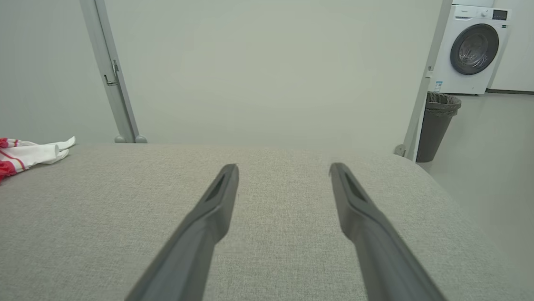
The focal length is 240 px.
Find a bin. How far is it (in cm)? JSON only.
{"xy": [441, 124], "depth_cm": 111.8}
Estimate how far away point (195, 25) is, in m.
0.652
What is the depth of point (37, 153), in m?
0.384
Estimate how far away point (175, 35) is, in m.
0.667
